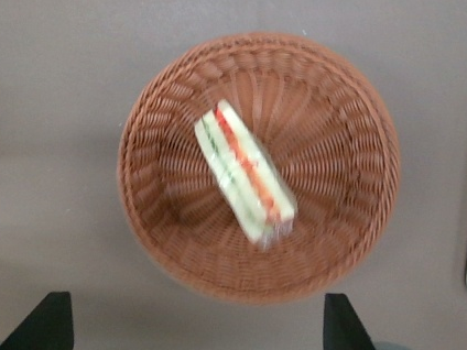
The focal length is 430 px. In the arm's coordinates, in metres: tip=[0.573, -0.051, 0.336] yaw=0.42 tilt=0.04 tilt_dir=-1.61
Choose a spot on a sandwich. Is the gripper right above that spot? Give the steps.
Sandwich: pixel (243, 174)
Spot straight below the gripper: (224, 161)
Gap right in the image: about 0.019 m
Gap up in the image: about -0.009 m
Image right, in the arm's axes = (cos(yaw), sin(yaw)) = (cos(0.42), sin(0.42)) = (0.913, 0.408)
Image up, in the arm's axes = (-sin(yaw), cos(yaw)) = (-0.408, 0.913)
Move = gap right * image right + gap up * image up = 0.019 * (0.913, 0.408) + (-0.009) * (-0.408, 0.913) = (0.021, 0.000) m
Goal = tip + move = (0.573, -0.051) + (0.021, 0.000) = (0.594, -0.051) m
Distance to move = sqrt(0.021^2 + 0.000^2) = 0.021 m
Lined up (within 0.02 m)? 0.021 >= 0.02, so no
